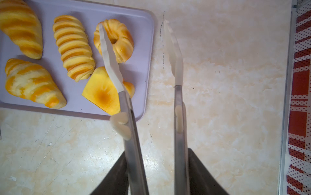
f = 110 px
camera depth of point (42, 150) = 27.8 centimetres
sensor-to-point (167, 178) distance = 28.9 centimetres
estimated depth of point (276, 164) = 30.4 centimetres
range to point (139, 74) = 29.0 centimetres
farther object (point (54, 47) | point (104, 81)) = point (54, 47)
point (192, 115) depth estimate = 29.5 centimetres
est. distance point (192, 115) to point (54, 47) = 40.4 centimetres
straight-line distance point (104, 81) to point (42, 150) = 24.1 centimetres
